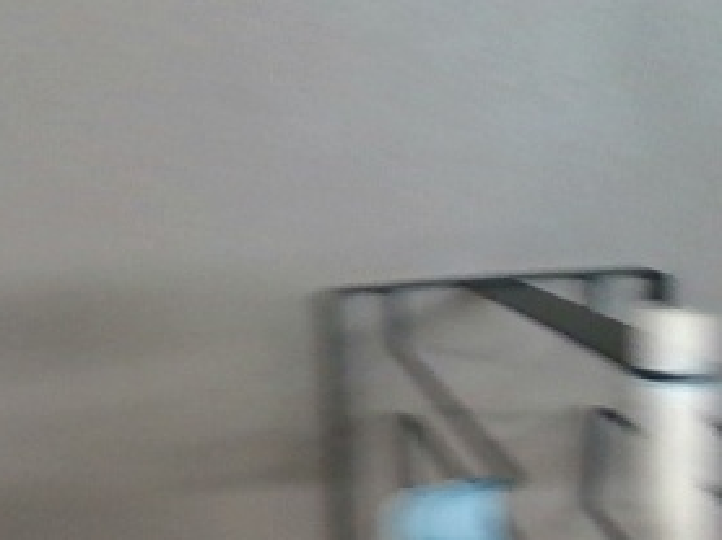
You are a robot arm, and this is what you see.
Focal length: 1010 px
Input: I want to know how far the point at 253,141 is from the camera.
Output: Approximately 39.1 centimeters
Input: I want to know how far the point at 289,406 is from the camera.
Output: Approximately 40.4 centimeters
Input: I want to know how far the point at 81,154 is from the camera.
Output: Approximately 38.4 centimeters
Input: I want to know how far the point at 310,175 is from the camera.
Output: Approximately 39.5 centimeters
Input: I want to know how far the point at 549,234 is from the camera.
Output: Approximately 40.8 centimeters
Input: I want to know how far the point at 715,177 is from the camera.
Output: Approximately 41.3 centimeters
